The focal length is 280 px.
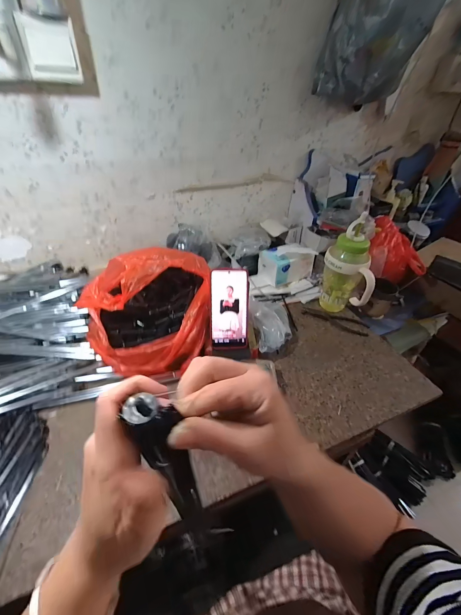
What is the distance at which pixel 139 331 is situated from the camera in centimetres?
58.9

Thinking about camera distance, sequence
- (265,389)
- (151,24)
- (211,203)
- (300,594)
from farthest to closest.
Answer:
1. (211,203)
2. (151,24)
3. (300,594)
4. (265,389)

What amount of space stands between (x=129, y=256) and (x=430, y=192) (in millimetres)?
1231

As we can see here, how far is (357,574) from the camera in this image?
267 mm

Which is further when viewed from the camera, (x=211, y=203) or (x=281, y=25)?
(x=211, y=203)

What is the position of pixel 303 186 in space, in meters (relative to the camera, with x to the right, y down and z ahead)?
(0.233, -0.387, 0.895)

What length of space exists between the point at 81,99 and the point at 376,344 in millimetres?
859

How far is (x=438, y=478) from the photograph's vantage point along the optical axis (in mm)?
1126

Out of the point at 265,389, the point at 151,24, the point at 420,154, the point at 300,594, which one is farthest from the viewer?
the point at 420,154

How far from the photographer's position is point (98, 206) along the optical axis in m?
0.72

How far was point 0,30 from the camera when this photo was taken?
18.03 inches

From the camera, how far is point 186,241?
0.78 m

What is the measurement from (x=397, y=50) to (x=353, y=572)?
36.51 inches

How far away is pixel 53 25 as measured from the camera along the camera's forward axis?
0.47 m

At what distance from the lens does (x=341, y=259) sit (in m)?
0.70

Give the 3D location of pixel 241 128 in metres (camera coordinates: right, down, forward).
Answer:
(0.031, -0.484, 0.761)

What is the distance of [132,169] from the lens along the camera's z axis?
69.3cm

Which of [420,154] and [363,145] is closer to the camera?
[363,145]

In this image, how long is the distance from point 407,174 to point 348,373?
0.88 m

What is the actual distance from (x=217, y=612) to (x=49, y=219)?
0.86m

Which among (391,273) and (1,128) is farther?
(391,273)

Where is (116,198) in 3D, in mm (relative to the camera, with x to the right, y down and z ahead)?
(-294, -283, 726)

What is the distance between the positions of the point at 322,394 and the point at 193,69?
76.5 centimetres
